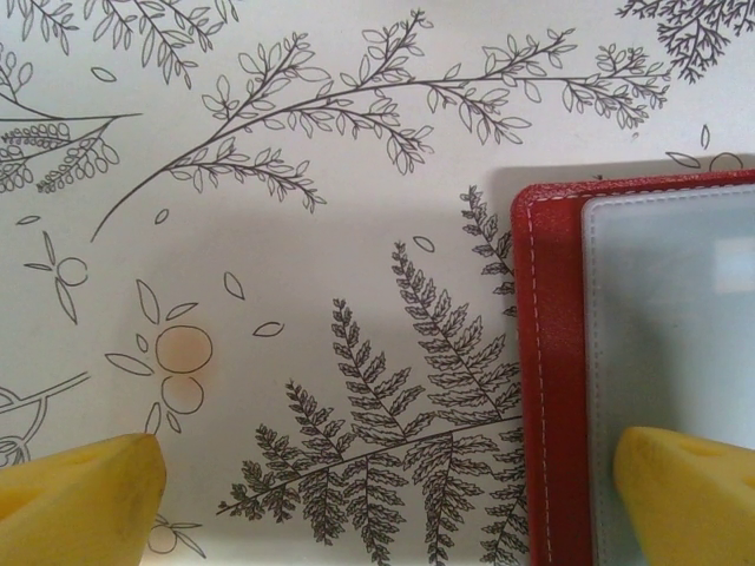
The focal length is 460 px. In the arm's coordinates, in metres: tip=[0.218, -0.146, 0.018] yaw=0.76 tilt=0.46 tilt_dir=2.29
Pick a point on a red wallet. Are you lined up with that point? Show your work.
Red wallet: at (546, 211)
Where the gripper would land: (389, 438)
Gap right in the image ≈ 0.032 m
Gap up in the image ≈ 0.048 m
Image right, in the arm's axes = (cos(yaw), sin(yaw)) = (cos(0.76), sin(0.76)) = (0.725, 0.689)
Image up, in the arm's axes = (-sin(yaw), cos(yaw)) = (-0.689, 0.725)
Move = gap right × image right + gap up × image up = 0.032 × (0.725, 0.689) + 0.048 × (-0.689, 0.725) = (-0.010, 0.057) m
Goal = tip + move = (0.218, -0.146) + (-0.010, 0.057) = (0.208, -0.089) m
Length of the move = √((-0.010)² + 0.057²) = 0.058 m
Lined up (within 0.02 m)? 0.058 ≥ 0.02, so no
